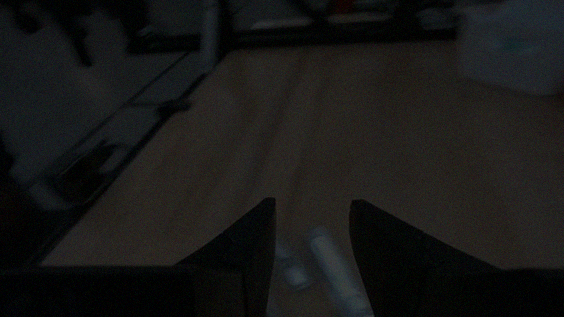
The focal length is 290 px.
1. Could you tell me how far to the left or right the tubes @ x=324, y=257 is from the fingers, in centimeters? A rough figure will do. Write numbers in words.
right: two centimetres
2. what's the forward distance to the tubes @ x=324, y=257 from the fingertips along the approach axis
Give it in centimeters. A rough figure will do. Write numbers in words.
nine centimetres
